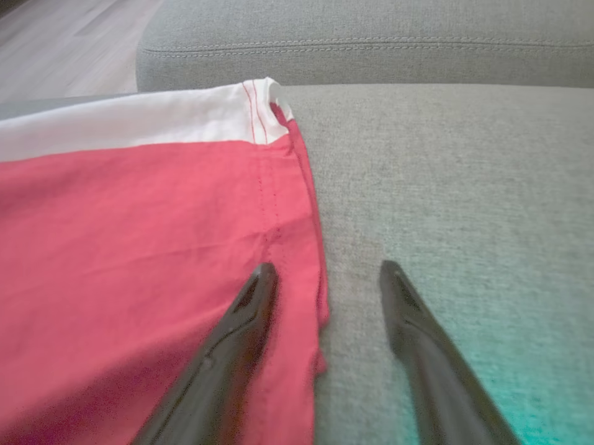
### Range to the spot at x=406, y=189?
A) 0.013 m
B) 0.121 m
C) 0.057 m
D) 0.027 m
B

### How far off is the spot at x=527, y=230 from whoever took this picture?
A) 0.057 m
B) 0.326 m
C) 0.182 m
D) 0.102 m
D

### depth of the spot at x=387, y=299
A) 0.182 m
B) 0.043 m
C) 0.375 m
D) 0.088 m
D

